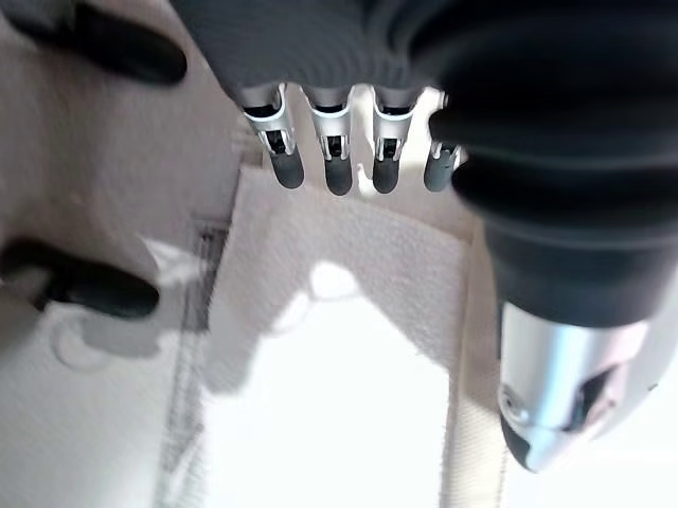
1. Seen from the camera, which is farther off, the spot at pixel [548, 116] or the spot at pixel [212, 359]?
the spot at pixel [212, 359]
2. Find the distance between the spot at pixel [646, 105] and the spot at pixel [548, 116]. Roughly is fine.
13 millimeters
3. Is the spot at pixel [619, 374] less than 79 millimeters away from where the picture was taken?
no
